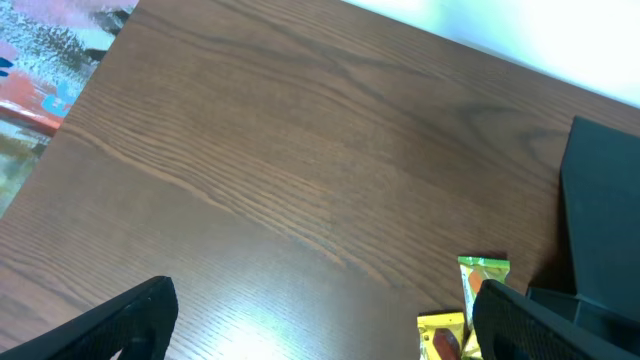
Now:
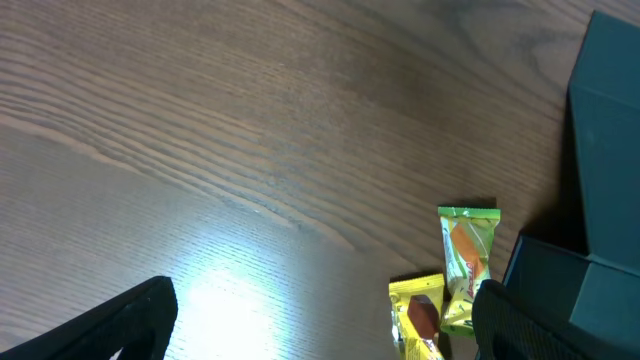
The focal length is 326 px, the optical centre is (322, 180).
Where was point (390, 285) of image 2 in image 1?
[418, 318]
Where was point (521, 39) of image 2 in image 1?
[520, 134]
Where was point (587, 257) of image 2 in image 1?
[575, 296]
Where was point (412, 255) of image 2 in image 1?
[437, 295]
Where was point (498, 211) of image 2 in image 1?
[508, 262]
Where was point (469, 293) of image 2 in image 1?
hidden
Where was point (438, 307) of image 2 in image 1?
[459, 340]
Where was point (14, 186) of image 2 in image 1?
[149, 216]
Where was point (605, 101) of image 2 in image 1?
[591, 182]
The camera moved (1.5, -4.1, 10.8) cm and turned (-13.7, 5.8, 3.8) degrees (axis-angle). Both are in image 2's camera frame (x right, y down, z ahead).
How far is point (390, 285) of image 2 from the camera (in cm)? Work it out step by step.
Same point in image 1: (418, 318)
Lens distortion: small
Without the rotation = (418, 318) rotated by (13.7, -5.8, -3.8) degrees = (384, 226)
Disparity in y = 226 − 285 = -59 px
Pixels from centre = 226 − 180 = 46 px
Depth = (focal length × move down − pixels from centre × move ahead) ÷ disparity = (326 × (-4.1) − 46 × 10.8) ÷ (-59) = (-1336.6 − 496.8) ÷ (-59) = -1833.4 ÷ (-59) = 31.1 cm
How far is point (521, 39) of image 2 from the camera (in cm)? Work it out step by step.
Same point in image 1: (520, 134)
Lens distortion: small
Without the rotation = (520, 134) rotated by (13.7, -5.8, -3.8) degrees = (483, 43)
Disparity in x = 483 − 521 = -38 px
Pixels from centre = 483 − 322 = 161 px
Depth = (focal length × move right − pixels from centre × move ahead) ÷ disparity = (326 × 1.5 − 161 × 10.8) ÷ (-38) = (489 − 1738.8) ÷ (-38) = -1249.8 ÷ (-38) = 32.9 cm
